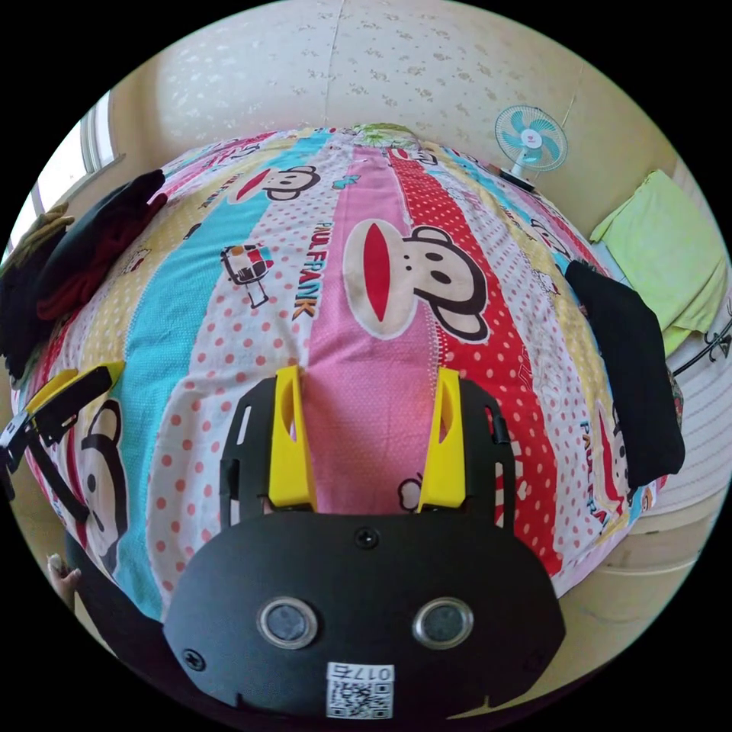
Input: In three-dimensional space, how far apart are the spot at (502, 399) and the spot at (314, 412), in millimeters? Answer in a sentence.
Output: The direct distance between the spot at (502, 399) and the spot at (314, 412) works out to 149mm.
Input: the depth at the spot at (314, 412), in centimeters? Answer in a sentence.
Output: Measured from the camera, the spot at (314, 412) is 14.9cm away.
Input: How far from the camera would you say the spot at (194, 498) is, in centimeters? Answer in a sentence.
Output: The spot at (194, 498) is at a depth of 11.0cm.
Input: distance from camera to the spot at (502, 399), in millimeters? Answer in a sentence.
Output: The estimated depth of the spot at (502, 399) from the camera is 155mm.
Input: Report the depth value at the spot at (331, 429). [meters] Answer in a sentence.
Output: The camera sees the spot at (331, 429) at a depth of 0.146m.
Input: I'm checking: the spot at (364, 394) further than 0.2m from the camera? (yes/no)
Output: No
